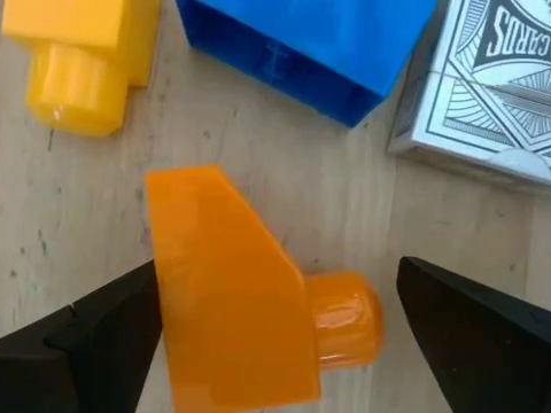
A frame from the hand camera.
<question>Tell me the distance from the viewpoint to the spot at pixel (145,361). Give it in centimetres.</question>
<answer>Approximately 8.6 centimetres.</answer>
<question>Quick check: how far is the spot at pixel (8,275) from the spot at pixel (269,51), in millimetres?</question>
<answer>~110 millimetres</answer>
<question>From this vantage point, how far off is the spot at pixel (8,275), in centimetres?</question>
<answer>Estimated at 11.6 centimetres.</answer>
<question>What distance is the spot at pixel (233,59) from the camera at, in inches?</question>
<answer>The camera is 4.7 inches from the spot at pixel (233,59).</answer>
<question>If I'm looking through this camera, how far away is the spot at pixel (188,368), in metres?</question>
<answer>I'd estimate 0.088 metres.</answer>
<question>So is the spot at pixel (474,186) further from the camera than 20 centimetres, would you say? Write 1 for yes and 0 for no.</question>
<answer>0</answer>
